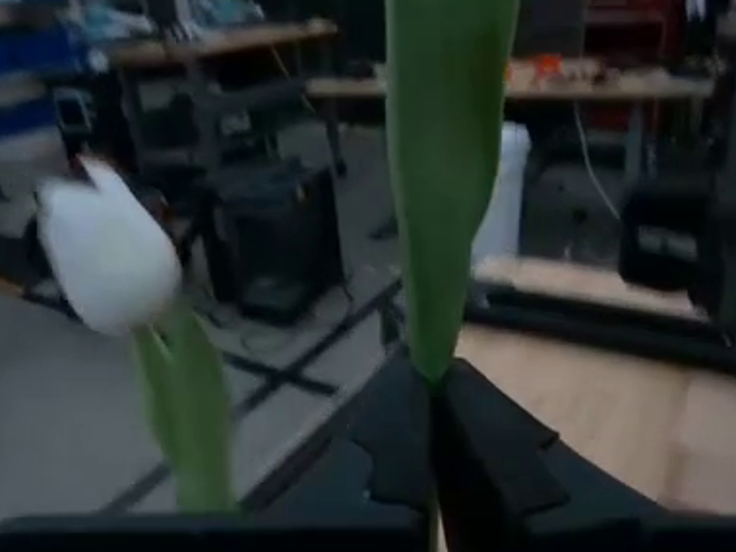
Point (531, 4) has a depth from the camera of 298 cm.
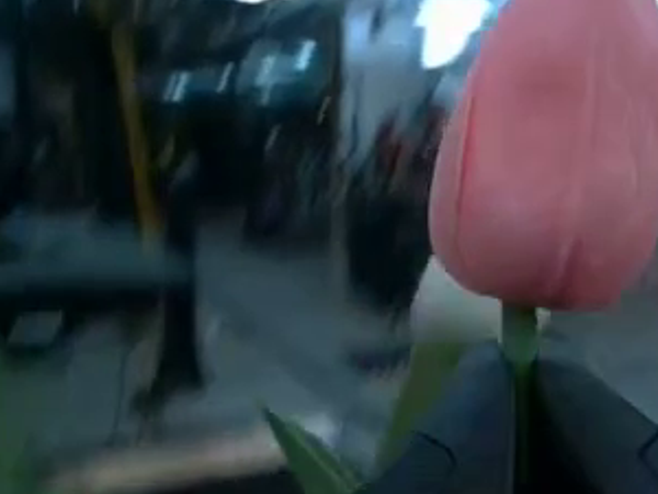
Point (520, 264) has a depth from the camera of 9 cm.
